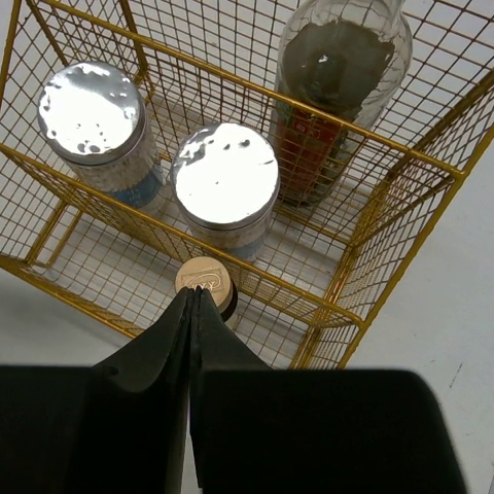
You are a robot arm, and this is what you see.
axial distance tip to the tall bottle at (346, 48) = 105 mm
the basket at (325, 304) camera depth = 228 mm
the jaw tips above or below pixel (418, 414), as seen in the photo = above
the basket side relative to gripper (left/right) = right
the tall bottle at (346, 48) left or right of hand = right
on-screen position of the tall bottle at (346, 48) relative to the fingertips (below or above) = above
